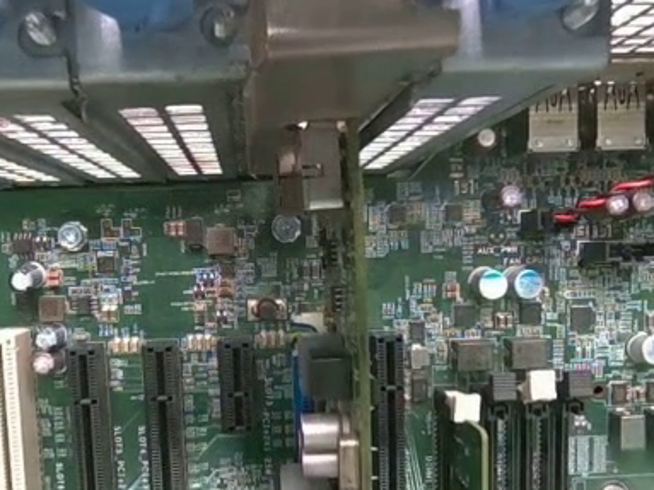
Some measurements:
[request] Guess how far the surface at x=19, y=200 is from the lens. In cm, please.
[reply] 18.0 centimetres
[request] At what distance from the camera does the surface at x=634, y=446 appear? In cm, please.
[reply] 19.3 centimetres
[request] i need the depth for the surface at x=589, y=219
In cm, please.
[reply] 19.5 centimetres
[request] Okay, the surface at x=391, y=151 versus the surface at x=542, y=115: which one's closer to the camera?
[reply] The surface at x=391, y=151
